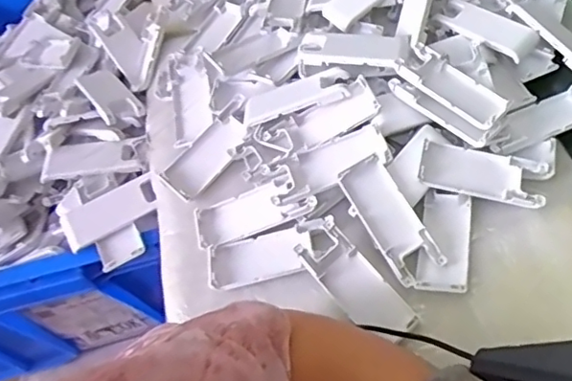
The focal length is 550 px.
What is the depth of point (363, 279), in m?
0.41
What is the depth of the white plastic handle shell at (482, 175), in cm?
45.2
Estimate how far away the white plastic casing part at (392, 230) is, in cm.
43.6
